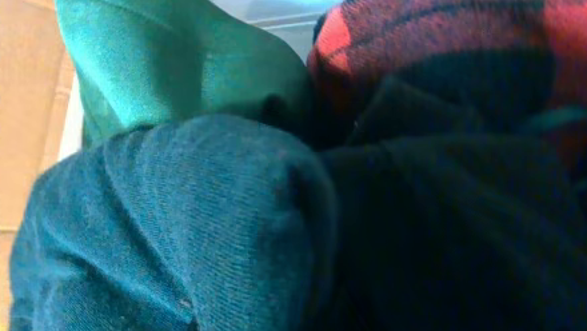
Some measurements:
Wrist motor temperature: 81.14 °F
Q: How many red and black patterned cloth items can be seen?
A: Just one.
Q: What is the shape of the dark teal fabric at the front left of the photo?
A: It is a soft, rounded fold with a bulging top.
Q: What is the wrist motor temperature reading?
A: 81.14 °F
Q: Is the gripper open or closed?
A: That can't be told, because no gripper can be clearly made out in the photo.
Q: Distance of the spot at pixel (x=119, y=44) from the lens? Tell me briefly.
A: It's roughly 15.2cm from the lens.
